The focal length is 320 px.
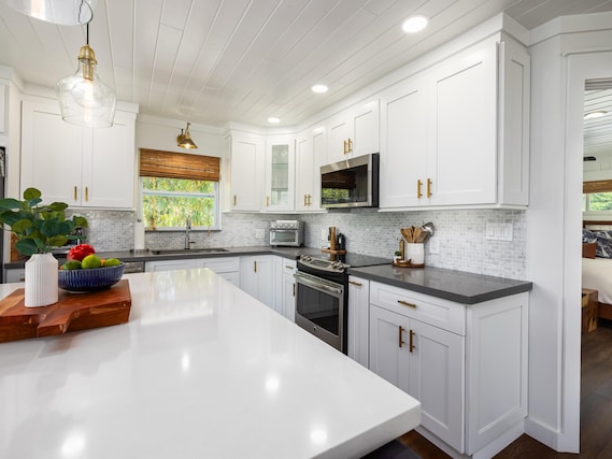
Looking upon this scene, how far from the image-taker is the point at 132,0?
169cm

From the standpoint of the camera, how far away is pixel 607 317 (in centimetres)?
357

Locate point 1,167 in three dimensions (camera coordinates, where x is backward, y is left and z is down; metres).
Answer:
(-2.49, 2.34, -0.48)

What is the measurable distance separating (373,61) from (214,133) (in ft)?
7.62

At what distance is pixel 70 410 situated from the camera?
1.93 feet

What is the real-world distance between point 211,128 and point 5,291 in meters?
2.85

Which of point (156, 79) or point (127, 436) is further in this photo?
point (156, 79)

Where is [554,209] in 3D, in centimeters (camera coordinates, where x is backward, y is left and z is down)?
(-176, -141, -12)

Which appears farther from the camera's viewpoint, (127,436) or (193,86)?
(193,86)

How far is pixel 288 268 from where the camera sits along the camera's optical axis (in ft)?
10.7

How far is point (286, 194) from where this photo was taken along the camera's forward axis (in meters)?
3.78

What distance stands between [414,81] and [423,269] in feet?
4.42

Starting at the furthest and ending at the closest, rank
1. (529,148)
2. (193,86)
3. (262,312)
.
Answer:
(193,86), (529,148), (262,312)

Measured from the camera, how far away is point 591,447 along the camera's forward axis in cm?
173

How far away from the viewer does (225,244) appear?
13.0 ft

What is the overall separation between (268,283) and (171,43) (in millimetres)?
2364

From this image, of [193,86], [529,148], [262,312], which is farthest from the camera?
[193,86]

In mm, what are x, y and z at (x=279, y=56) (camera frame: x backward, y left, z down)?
(-2231, 188, -1220)

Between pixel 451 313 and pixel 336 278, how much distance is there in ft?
3.09

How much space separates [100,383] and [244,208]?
10.2 feet

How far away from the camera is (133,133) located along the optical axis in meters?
3.17

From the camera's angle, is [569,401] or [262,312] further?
[569,401]

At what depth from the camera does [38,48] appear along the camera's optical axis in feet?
7.20
